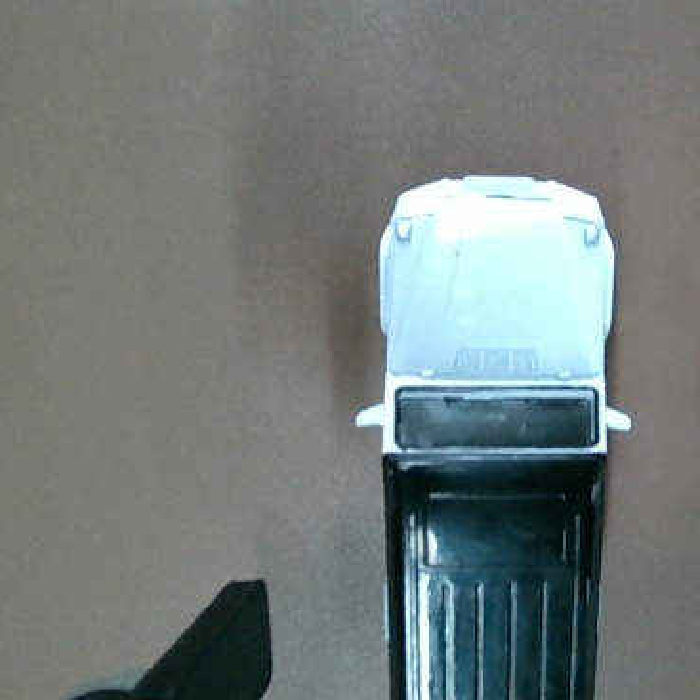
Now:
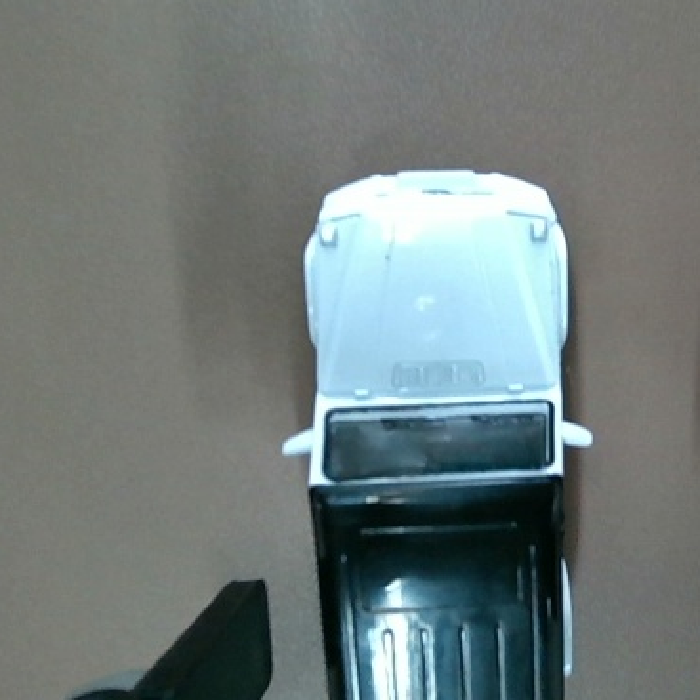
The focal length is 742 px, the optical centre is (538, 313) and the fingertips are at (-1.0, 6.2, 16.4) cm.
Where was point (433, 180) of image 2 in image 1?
[497, 185]
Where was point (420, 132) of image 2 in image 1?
[481, 139]
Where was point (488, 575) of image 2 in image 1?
[537, 538]
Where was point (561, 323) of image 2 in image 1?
[606, 318]
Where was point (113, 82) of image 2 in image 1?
[208, 85]
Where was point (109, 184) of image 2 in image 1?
[199, 176]
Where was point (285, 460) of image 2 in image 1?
[346, 433]
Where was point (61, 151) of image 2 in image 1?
[158, 145]
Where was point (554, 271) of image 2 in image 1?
[602, 272]
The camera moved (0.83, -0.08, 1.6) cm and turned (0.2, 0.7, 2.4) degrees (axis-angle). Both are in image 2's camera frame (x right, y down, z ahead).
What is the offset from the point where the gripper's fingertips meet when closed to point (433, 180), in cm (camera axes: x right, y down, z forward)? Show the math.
Same point in image 1: (497, 185)
Lens distortion: small
With the camera's turn undone = (497, 185) rotated by (-0.2, -0.7, -2.4) degrees = (483, 190)
Parallax in x = 483 - 433 = 50 px
Pixels from centre = 483 - 538 = -55 px
Depth = (focal length * move right - pixels from centre * move ahead) / parallax = (742 * 0.83 - (-55) * 1.6) / 50 = (615.86 - (-88)) / 50 = 703.86 / 50 = 14.1 cm
Right of the camera = (x - centre x) * depth / focal length = (433 - 538) * 14.1 / 742 = -2.0 cm
Down from the camera = (y - centre y) * depth / focal length = (180 - 313) * 14.1 / 742 = -2.5 cm
From the fingertips = (right, down, depth) - fingertips = (-2.0, -2.5, 14.1) - (-1.0, 6.2, 16.4) = (-1.0, -8.7, -2.3) cm
Between the fingers? no
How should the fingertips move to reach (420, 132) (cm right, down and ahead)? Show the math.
Same point in image 1: (481, 139)
Lens distortion: small
With the camera's turn undone = (481, 139) rotated by (-0.2, -0.7, -2.4) degrees = (465, 144)
Parallax in x = 465 - 420 = 45 px
Pixels from centre = 465 - 538 = -73 px
Depth = (focal length * move right - pixels from centre * move ahead) / parallax = (742 * 0.83 - (-73) * 1.6) / 45 = (615.86 - (-116.8)) / 45 = 732.66 / 45 = 16.3 cm
Right of the camera = (x - centre x) * depth / focal length = (420 - 538) * 16.3 / 742 = -2.6 cm
Down from the camera = (y - centre y) * depth / focal length = (132 - 313) * 16.3 / 742 = -4.0 cm
From the fingertips = (right, down, depth) - fingertips = (-2.6, -4.0, 16.3) - (-1.0, 6.2, 16.4) = (-1.6, -10.2, -0.1) cm
Between the fingers? no
